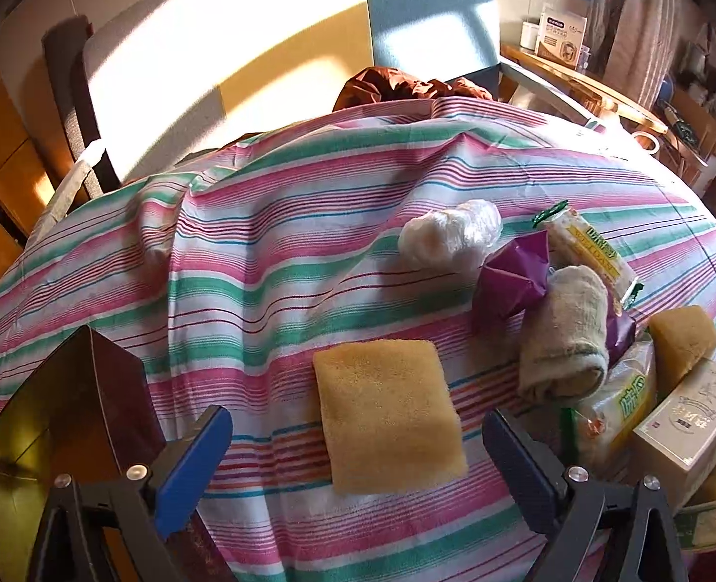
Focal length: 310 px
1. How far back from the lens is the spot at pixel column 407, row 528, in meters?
0.114 m
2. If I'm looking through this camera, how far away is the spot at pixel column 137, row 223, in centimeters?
24.0 cm
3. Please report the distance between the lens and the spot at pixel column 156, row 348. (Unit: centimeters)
17.2 cm
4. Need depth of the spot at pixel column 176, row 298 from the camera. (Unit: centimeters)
17.2 cm
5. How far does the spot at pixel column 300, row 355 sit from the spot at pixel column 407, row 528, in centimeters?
10.9 cm
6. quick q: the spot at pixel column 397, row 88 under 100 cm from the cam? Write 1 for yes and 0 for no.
1
